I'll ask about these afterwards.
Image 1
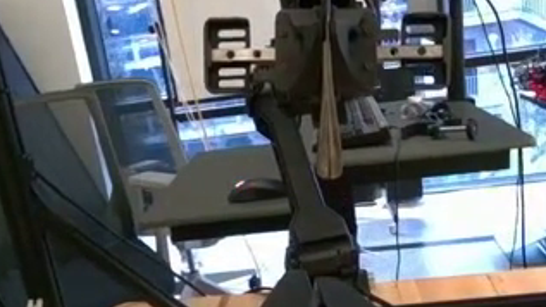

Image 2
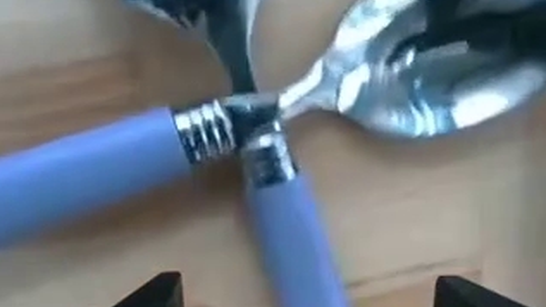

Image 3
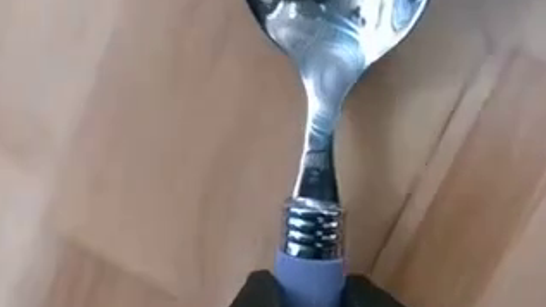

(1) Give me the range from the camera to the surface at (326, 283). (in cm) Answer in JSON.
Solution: {"result_cm": 9}
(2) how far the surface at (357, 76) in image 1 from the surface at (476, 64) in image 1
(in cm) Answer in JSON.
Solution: {"result_cm": 315}
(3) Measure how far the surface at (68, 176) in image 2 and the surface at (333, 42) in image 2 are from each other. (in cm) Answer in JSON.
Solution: {"result_cm": 6}
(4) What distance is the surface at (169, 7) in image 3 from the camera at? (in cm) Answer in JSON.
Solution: {"result_cm": 11}
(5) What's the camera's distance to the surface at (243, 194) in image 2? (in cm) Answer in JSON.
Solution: {"result_cm": 12}
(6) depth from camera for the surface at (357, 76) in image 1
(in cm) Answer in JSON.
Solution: {"result_cm": 41}
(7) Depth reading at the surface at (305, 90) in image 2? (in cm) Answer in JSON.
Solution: {"result_cm": 12}
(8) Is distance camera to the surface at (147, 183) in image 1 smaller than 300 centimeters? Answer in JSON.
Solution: {"result": true}
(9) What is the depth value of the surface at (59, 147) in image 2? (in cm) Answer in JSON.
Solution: {"result_cm": 10}
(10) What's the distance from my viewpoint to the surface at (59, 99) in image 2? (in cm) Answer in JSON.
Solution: {"result_cm": 11}
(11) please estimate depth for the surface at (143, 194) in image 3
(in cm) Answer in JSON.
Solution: {"result_cm": 12}
